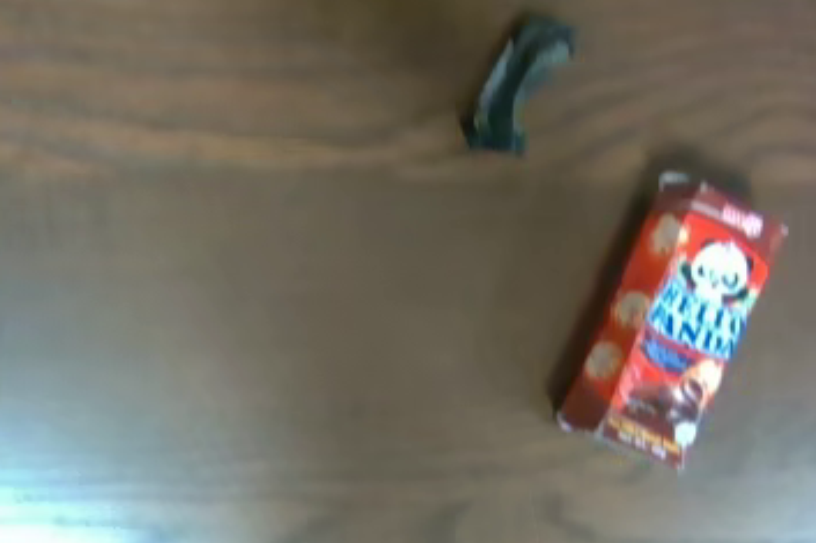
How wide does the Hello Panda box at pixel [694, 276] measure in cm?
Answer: 6.8 centimetres
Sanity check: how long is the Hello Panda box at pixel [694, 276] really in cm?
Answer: 13.9 centimetres
